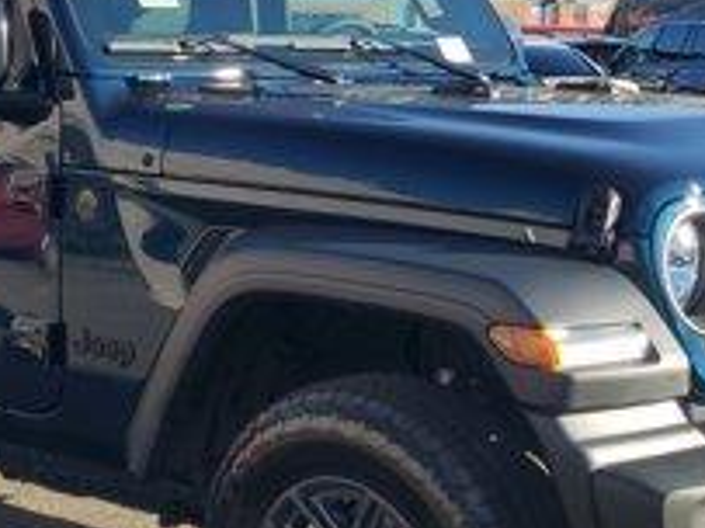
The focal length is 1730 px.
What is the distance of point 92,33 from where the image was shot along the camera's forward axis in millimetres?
3990

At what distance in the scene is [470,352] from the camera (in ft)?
10.9

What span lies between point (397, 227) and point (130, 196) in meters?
0.74

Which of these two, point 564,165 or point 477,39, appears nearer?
point 564,165

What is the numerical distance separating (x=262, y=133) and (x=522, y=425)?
2.82 ft

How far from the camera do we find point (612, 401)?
3.08 metres

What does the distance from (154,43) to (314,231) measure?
86cm

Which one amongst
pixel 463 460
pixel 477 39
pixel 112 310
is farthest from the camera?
pixel 477 39

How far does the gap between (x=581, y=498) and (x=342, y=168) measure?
33.8 inches

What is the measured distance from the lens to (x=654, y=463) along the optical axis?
304cm

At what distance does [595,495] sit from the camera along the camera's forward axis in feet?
9.85

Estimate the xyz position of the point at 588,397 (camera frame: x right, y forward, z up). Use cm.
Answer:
(42, 304, -24)

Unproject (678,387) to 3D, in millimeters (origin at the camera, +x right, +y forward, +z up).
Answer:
(600, 3173, -227)

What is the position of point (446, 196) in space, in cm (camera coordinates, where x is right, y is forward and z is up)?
(18, 331, 13)

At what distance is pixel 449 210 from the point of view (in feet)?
10.8

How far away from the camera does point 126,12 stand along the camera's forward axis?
4.10m

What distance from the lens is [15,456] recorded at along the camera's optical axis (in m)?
4.24

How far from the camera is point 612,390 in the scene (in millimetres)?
3072

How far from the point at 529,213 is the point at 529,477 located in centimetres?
49

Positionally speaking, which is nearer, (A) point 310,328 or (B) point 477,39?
(A) point 310,328

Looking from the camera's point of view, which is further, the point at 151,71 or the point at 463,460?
the point at 151,71

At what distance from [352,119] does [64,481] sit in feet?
3.99

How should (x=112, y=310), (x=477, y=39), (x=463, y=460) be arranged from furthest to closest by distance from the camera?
(x=477, y=39), (x=112, y=310), (x=463, y=460)
